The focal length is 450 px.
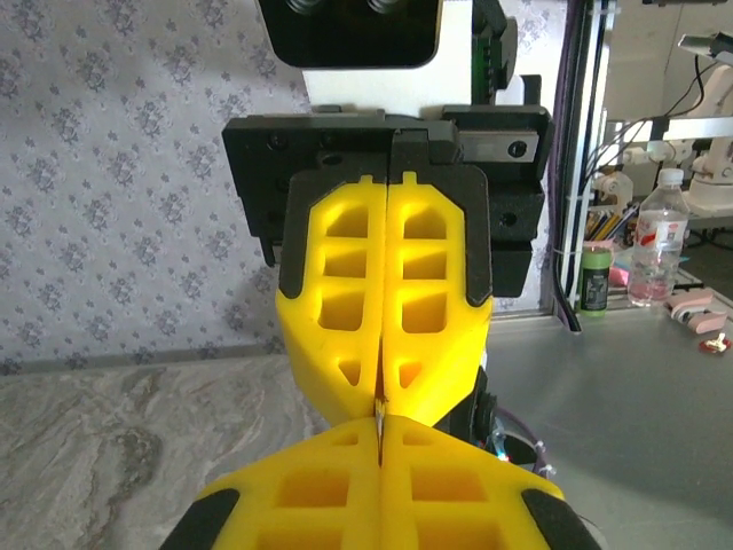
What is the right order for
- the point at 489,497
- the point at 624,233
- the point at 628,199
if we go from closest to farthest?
the point at 489,497, the point at 624,233, the point at 628,199

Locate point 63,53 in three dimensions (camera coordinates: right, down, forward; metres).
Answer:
(-0.407, -0.293, 0.586)

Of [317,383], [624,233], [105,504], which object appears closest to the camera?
[317,383]

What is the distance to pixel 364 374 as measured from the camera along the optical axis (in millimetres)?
96

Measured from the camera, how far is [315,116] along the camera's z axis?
138mm

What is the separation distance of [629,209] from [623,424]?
0.37 m

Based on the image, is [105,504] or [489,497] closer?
[489,497]

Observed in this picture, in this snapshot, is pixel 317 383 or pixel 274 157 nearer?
pixel 317 383

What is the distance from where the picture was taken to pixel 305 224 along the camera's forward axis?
0.375 ft

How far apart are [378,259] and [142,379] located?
674mm

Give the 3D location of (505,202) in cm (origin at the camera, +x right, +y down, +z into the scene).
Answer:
(4.3, -2.4, 14.6)

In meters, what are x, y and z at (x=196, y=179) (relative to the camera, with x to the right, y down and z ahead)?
(-0.260, -0.143, 0.663)

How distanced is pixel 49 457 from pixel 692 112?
95.5 centimetres

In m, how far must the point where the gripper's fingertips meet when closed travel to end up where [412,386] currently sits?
0.01

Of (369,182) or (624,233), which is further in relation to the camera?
(624,233)

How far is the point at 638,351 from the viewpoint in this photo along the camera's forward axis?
2.134ft

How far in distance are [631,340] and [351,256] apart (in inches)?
27.49

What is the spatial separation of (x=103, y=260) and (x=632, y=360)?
812 mm

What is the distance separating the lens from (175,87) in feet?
2.00

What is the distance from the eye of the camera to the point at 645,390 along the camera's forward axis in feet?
1.89

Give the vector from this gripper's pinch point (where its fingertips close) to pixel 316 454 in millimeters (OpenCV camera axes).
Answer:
(-10, -6, -19)

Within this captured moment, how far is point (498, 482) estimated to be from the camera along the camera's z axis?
65mm

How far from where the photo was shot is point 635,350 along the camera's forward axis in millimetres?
654

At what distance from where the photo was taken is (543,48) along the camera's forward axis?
60.7cm

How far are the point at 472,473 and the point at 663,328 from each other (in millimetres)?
770

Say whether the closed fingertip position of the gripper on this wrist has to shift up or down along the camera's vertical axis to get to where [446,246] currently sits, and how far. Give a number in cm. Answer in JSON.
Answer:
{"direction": "up", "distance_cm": 4.2}

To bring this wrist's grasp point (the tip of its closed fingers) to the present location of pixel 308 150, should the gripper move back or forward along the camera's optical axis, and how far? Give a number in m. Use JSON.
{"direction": "forward", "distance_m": 0.042}
